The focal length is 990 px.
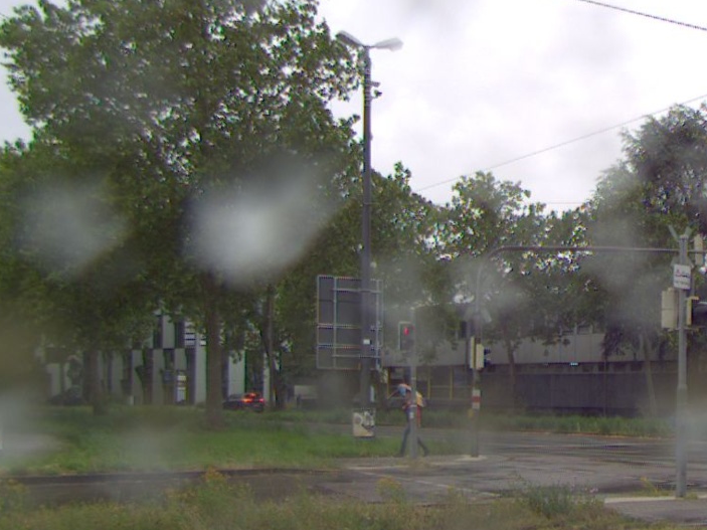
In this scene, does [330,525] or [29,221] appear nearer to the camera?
[330,525]

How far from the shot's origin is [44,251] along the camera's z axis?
118 ft

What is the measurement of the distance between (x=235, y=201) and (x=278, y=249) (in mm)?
6081

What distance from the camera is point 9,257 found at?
4211 centimetres

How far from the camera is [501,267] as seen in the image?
55833 millimetres

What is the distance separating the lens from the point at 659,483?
1412 cm

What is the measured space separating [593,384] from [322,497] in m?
58.3

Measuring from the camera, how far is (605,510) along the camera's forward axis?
10844 mm

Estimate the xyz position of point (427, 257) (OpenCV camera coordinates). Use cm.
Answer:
(519, -47, 6869)

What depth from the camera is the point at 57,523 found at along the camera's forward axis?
9.55 metres

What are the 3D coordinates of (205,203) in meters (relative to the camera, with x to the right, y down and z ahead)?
(-4.75, -1.92, 35.64)

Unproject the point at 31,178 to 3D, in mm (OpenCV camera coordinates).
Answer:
(-9989, -2511, 35081)

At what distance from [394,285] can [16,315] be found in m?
27.8

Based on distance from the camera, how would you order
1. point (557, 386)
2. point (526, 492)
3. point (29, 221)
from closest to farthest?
point (526, 492) < point (29, 221) < point (557, 386)

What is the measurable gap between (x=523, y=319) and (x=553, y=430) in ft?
66.1

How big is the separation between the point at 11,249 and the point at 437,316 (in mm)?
33536

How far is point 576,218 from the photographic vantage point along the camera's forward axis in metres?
49.2

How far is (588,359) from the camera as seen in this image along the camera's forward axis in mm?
67411

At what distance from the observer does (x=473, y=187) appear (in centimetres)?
5721

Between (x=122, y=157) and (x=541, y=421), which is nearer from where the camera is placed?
(x=122, y=157)

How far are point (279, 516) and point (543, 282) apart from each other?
4621 cm

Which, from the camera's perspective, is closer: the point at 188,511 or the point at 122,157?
the point at 188,511

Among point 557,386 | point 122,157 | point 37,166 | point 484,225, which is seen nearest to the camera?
point 122,157
